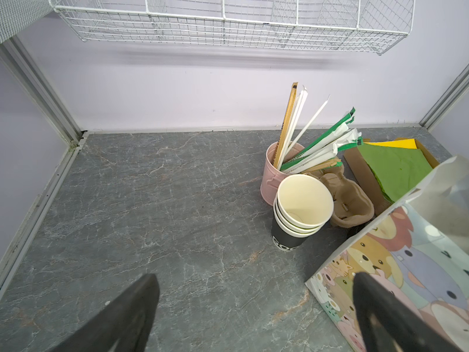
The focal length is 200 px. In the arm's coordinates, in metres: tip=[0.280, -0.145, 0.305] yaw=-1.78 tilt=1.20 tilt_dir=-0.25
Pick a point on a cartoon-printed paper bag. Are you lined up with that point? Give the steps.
Cartoon-printed paper bag: at (411, 252)
Going straight down, the gripper lands at: (231, 340)
Error right in the image ~ 0.143 m
Error up in the image ~ 0.039 m
Image right, in the arm's axes = (cos(yaw), sin(yaw)) = (cos(-1.78), sin(-1.78)) = (-0.208, -0.978)
Image up, in the arm's axes = (-sin(yaw), cos(yaw)) = (0.978, -0.208)
Move = error right * image right + error up * image up = 0.143 * (-0.208, -0.978) + 0.039 * (0.978, -0.208) = (0.008, -0.148) m
New position = tip + move = (0.280, -0.145) + (0.008, -0.148) = (0.288, -0.293) m
Length of the move = sqrt(0.008**2 + (-0.148)**2) = 0.148 m
Lined up (within 0.02 m)? 0.148 >= 0.02, so no
